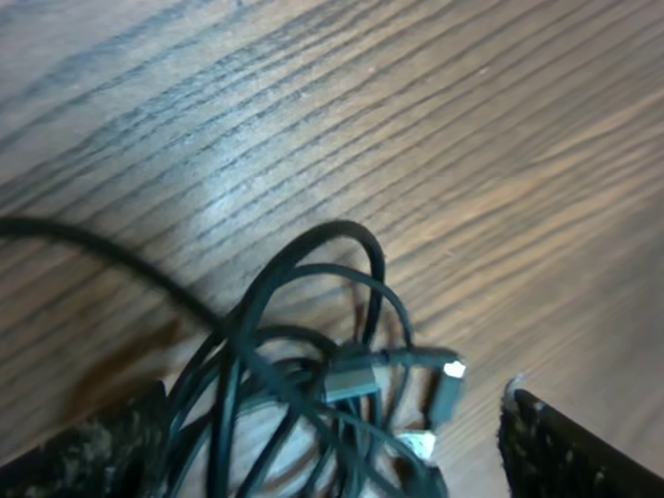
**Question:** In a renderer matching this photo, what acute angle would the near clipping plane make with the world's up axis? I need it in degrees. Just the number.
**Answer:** 68

